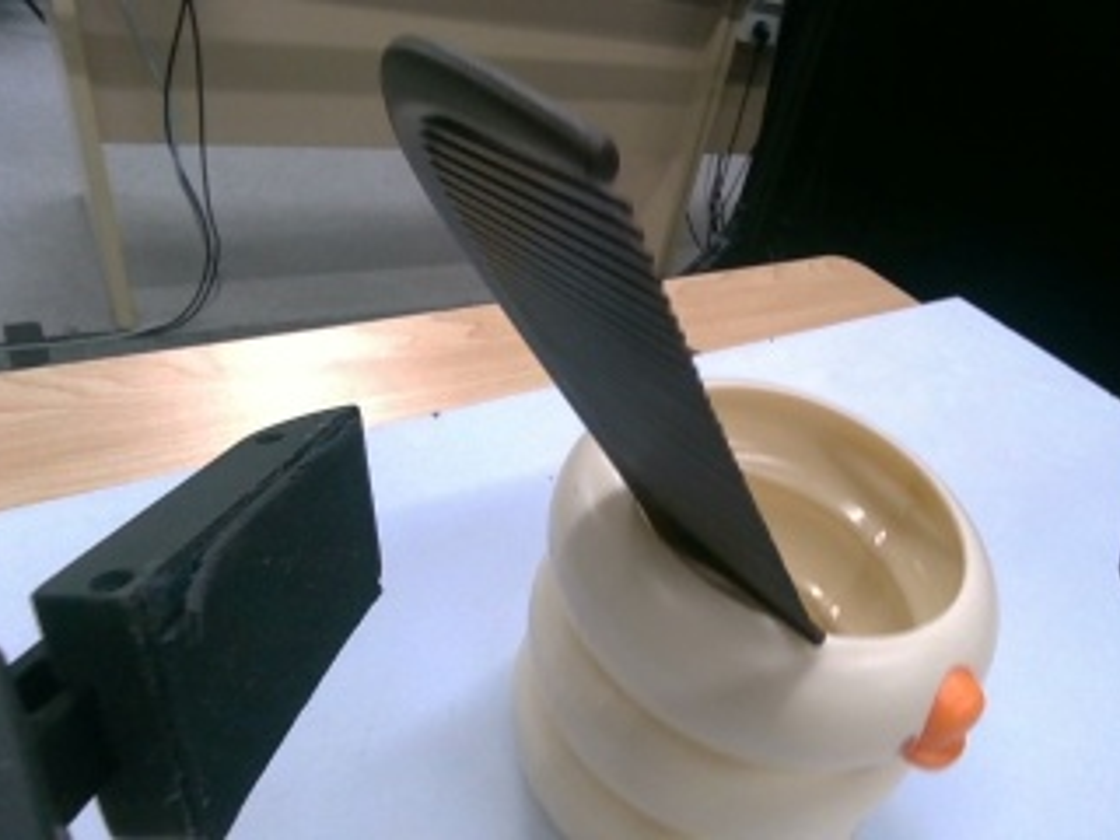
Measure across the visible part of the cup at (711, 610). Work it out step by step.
Real span ≈ 10.3 cm
Opposite edges: (530, 610), (995, 610)
Span in the image = 995 - 530 = 465 px
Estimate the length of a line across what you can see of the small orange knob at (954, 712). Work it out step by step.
Real span ≈ 2.1 cm
Opposite edges: (920, 768), (975, 679)
Span in the image = sqrt((975 - 920)^2 + (768 - 679)^2) = 105 px
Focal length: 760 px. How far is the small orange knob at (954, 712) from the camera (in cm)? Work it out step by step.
Distance from the camera = focal length * real span / span in the image = 760 * 2.1 / 105 = 15.2 cm
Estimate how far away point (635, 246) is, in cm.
7.1
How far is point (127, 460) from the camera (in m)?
0.27
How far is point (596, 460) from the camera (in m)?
0.17
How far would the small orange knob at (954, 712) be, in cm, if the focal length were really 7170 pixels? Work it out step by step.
Distance from the camera = focal length * real span / span in the image = 7170 * 2.1 / 105 = 143.4 cm
